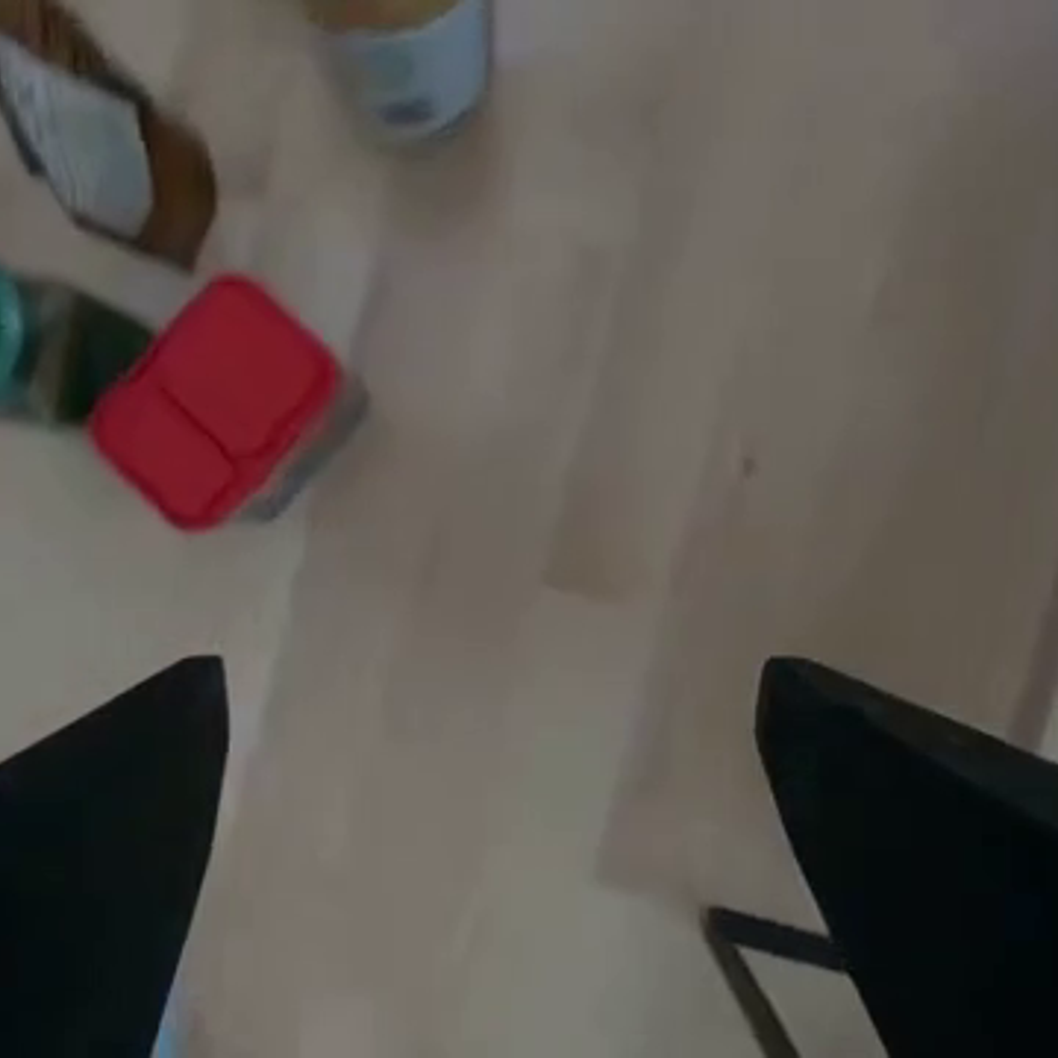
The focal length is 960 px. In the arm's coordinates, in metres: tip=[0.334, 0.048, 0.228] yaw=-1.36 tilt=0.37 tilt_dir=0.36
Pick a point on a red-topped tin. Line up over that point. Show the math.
Red-topped tin: at (213, 398)
Going straight down, the gripper lands at: (468, 591)
Offset right in the image ≈ -0.071 m
Offset up in the image ≈ 0.056 m
Image right, in the arm's axes = (cos(yaw), sin(yaw)) = (cos(-1.36), sin(-1.36)) = (0.209, -0.978)
Image up, in the arm's axes = (-sin(yaw), cos(yaw)) = (0.978, 0.209)
Move = offset right × image right + offset up × image up = -0.071 × (0.209, -0.978) + 0.056 × (0.978, 0.209) = (0.040, 0.081) m
Goal = tip + move = (0.334, 0.048) + (0.040, 0.081) = (0.374, 0.129) m
Distance to move = √(0.040² + 0.081²) = 0.090 m
Lined up before moving (within 0.02 m)? 0.090 ≥ 0.02, so no
